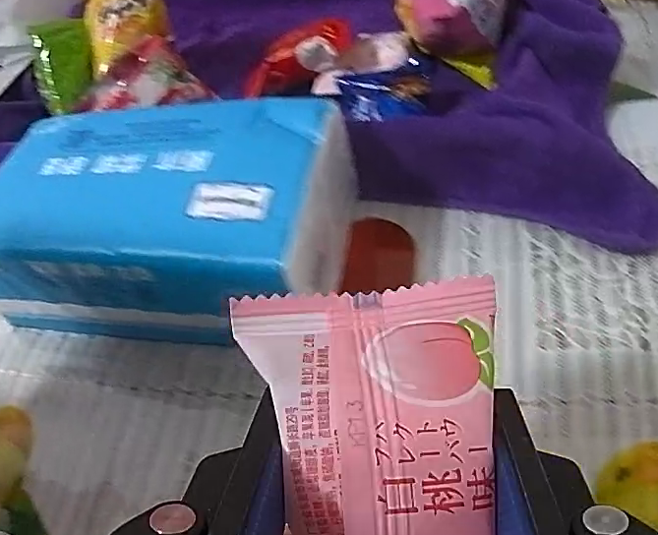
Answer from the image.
Question: What's the camera depth reading for the spot at (x=200, y=503) in millimeters? Use a full sentence.
Answer: The picture puts the spot at (x=200, y=503) at a depth of 85 mm.

Question: Which of the two, the spot at (x=425, y=425) or the spot at (x=53, y=432), is further from the camera? Use a full sentence.
Answer: Of the spot at (x=425, y=425) and the spot at (x=53, y=432), the one sitting further away is the spot at (x=53, y=432).

Question: I need the actual distance from the spot at (x=425, y=425) to the spot at (x=383, y=370), not the on-screen one. (in millimeters) Use a full sentence.
Answer: From the spot at (x=425, y=425) to the spot at (x=383, y=370) it is 13 mm.

Question: Determine the distance from the spot at (x=53, y=432) to the spot at (x=453, y=293). (in millimeters) Use a full sentence.
Answer: The 3D distance between the spot at (x=53, y=432) and the spot at (x=453, y=293) comes to 175 mm.

Question: So how far is the spot at (x=200, y=503) from the spot at (x=612, y=320) in millimeters? Use a full sentence.
Answer: The segment joining the spot at (x=200, y=503) and the spot at (x=612, y=320) has a length of 172 mm.

Question: Which has the larger depth value, the spot at (x=612, y=320) or the spot at (x=383, y=370)? Use a full sentence.
Answer: Checking the spot at (x=612, y=320) against the spot at (x=383, y=370), the farther from the camera turns out to be the spot at (x=612, y=320).

